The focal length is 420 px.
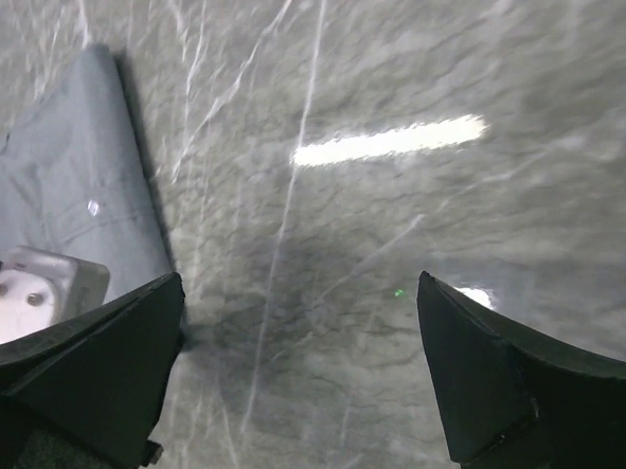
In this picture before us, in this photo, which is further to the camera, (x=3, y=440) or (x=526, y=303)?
(x=526, y=303)

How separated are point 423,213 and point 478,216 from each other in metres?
0.027

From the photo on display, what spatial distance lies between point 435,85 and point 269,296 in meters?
0.166

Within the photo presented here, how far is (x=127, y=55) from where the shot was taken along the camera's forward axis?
332 mm

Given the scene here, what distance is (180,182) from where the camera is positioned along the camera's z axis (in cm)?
31.7

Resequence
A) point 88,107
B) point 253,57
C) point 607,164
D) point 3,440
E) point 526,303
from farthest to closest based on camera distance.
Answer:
1. point 88,107
2. point 253,57
3. point 526,303
4. point 607,164
5. point 3,440

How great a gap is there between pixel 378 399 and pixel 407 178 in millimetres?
130

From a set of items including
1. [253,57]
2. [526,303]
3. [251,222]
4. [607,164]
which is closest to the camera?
[607,164]

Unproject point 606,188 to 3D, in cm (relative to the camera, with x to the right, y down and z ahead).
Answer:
(11.8, -1.8, 16.6)

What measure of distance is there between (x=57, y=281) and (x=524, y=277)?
0.205 metres

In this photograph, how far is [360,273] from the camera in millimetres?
238

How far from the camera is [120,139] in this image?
1.045 ft

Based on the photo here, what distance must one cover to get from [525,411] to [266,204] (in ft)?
0.707

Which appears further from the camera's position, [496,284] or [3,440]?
[496,284]

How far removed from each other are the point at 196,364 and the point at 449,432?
26.9cm

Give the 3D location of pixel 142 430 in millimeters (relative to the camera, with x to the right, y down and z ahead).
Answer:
(-48, 55, 116)

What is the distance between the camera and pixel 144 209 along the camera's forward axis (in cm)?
32.5

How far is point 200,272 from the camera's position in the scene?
1.049ft

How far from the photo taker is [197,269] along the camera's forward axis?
322mm

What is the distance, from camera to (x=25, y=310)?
17.0 cm

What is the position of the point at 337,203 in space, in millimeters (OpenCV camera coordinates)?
(14, -18, 240)

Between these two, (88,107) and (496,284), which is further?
(88,107)

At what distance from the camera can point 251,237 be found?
0.929 ft
